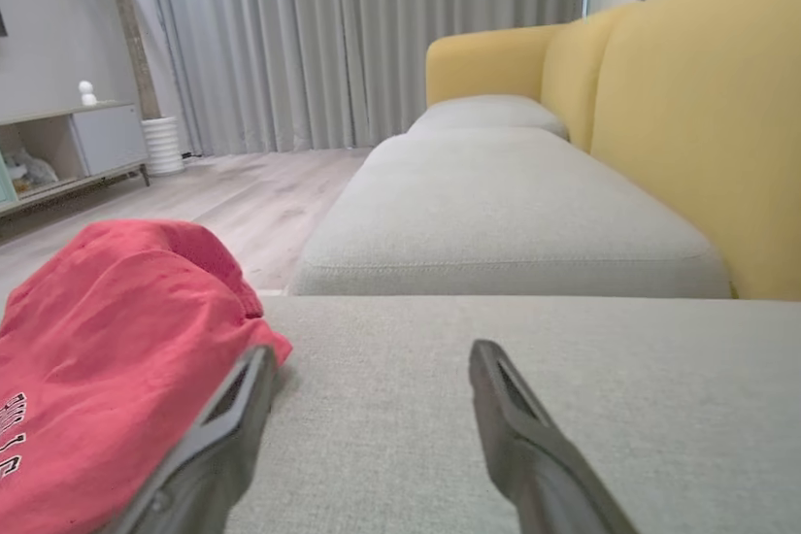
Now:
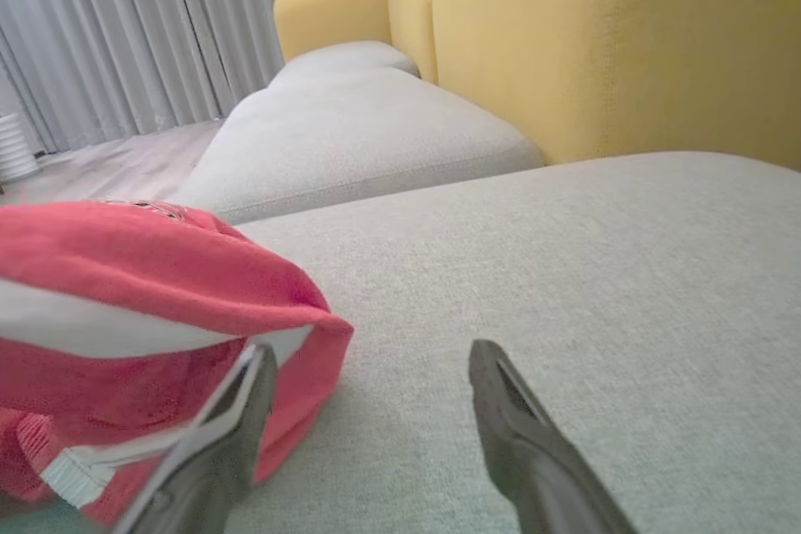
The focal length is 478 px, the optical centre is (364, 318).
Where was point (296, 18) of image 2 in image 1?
[448, 65]
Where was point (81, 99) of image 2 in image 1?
[232, 111]
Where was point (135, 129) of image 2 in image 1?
[274, 146]
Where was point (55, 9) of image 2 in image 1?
[228, 28]
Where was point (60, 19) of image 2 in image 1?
[230, 38]
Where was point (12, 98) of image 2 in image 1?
[174, 102]
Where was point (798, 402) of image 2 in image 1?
out of view
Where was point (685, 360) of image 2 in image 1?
out of view
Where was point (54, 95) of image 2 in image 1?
[211, 105]
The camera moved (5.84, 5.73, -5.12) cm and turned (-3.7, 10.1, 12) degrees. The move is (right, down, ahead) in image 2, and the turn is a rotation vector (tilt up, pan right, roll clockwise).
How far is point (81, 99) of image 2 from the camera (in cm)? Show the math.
In image 1: (232, 111)
Lens distortion: small
Corrected for the turn = (232, 111) rotated by (3.7, -10.1, -12) degrees = (81, 101)
Disparity in y = 101 - 99 = 2 px, too small to triangulate
Depth ≈ 344.8 cm
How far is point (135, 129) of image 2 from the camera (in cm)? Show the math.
In image 1: (274, 146)
Lens distortion: small
Corrected for the turn = (274, 146) rotated by (3.7, -10.1, -12) degrees = (139, 133)
Disparity in x = 139 - 135 = 4 px, too small to triangulate
Depth ≈ 359.3 cm
